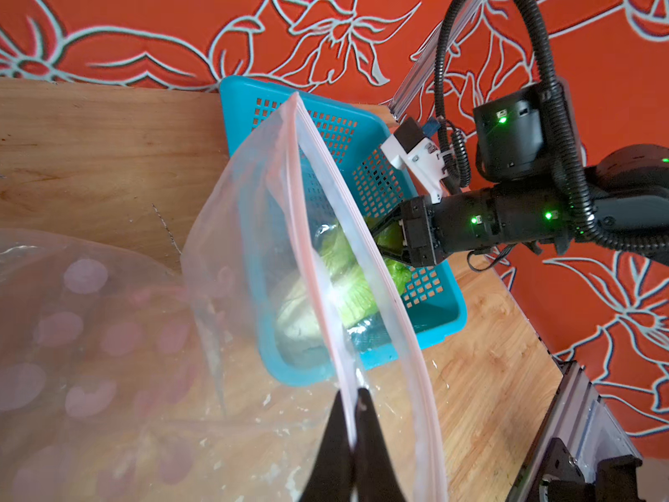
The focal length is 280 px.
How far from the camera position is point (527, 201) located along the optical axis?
0.23 meters

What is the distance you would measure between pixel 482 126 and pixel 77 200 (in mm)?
410

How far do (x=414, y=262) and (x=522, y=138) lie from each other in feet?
0.47

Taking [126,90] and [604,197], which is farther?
[126,90]

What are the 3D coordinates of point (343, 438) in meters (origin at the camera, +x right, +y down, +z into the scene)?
(0.003, 0.045, 0.073)

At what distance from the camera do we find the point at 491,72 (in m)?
0.58

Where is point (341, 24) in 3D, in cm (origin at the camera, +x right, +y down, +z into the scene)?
(1.5, -38.3, 49.5)

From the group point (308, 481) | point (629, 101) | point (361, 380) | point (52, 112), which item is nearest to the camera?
point (308, 481)

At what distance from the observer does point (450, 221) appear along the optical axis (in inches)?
10.84

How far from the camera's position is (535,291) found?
628 millimetres

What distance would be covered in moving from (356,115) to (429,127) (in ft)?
0.61

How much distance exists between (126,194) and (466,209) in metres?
0.38

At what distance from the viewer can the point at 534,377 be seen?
0.51m

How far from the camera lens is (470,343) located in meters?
0.48

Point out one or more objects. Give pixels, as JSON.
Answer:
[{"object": "clear zipper bag", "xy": [315, 261]}]

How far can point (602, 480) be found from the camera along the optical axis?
0.36m

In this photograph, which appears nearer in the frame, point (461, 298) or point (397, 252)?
point (397, 252)

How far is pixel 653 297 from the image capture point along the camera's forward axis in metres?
0.47
